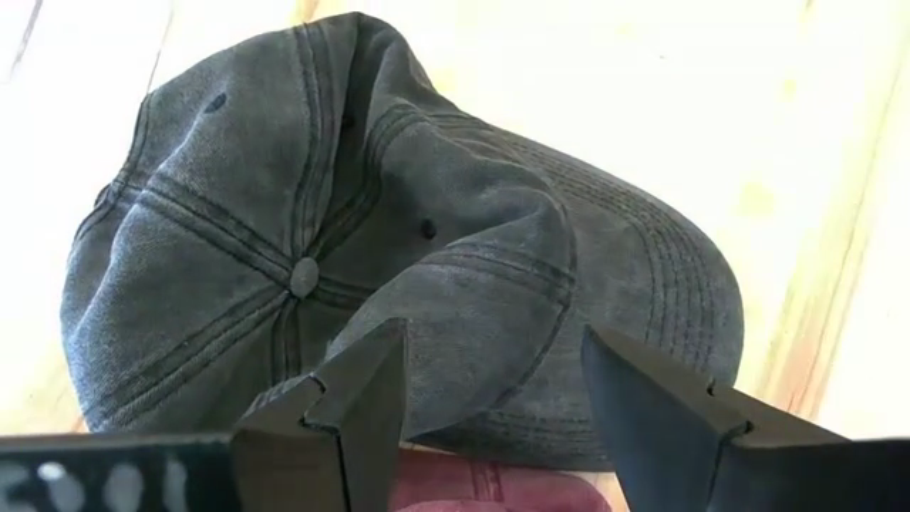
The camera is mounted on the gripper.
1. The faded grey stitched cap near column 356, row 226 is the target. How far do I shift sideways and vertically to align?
1.9 inches left / 0.3 inches up
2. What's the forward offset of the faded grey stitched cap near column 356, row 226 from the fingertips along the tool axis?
2.8 inches
